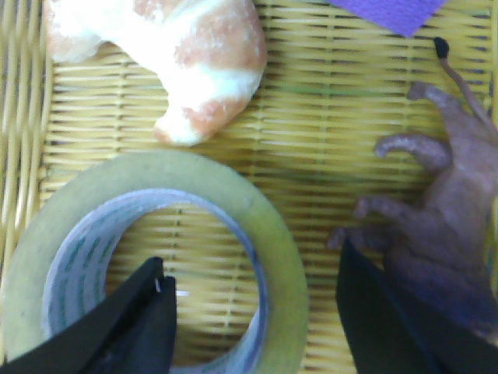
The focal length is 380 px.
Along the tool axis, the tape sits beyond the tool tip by two centimetres.
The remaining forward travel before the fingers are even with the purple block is nine centimetres.
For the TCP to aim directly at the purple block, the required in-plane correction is seven centimetres right and eight centimetres up.
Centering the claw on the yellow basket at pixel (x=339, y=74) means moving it four centimetres right and five centimetres up.
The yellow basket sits nineteen centimetres from the camera.
